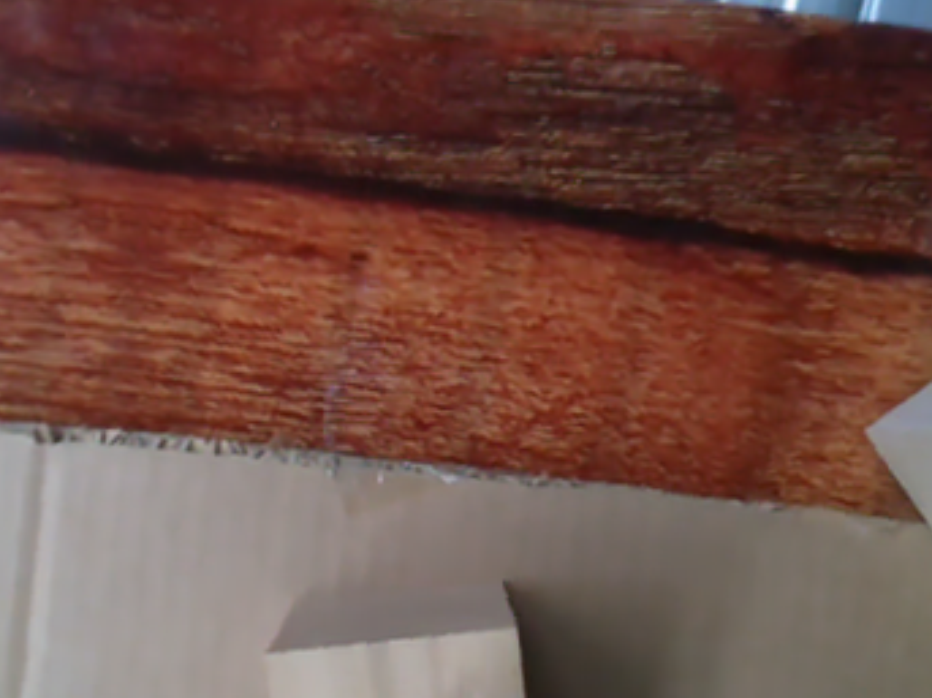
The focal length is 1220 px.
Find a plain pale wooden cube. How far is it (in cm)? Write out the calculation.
Position in the image: (395, 674)
Edge pixels: (271, 695), (523, 683)
Size in the image = √((523 - 271)² + (695 - 683)²) = 252 px
Real size ≈ 5.8 cm
Depth = focal length × real size / size in the image = 1220 × 5.8 / 252 = 28.1 cm
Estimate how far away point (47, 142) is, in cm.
33.4
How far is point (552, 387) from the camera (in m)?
0.341
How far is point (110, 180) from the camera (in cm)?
33.5
